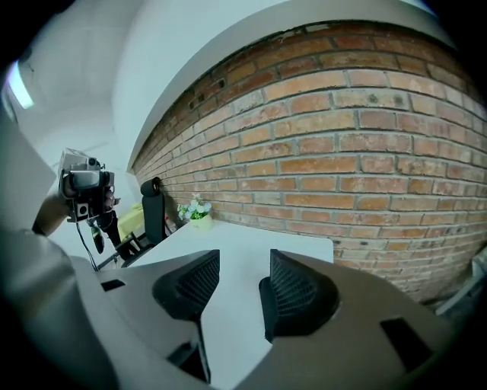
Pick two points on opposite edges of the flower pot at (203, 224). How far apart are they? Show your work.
Physical span: about 11.0 cm
Edge pixels: (193, 226), (212, 221)
Span in the image = sqrt((212 - 193)^2 + (226 - 221)^2) = 20 px
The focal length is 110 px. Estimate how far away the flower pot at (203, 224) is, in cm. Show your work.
Distance = focal length * physical span / span in the image = 110 * 11.0 / 20 = 60.5 cm
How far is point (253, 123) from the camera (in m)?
0.350
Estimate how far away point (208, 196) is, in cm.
64.3
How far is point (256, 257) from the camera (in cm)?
39.2
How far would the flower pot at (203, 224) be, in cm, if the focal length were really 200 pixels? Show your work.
Distance = focal length * physical span / span in the image = 200 * 11.0 / 20 = 110.0 cm
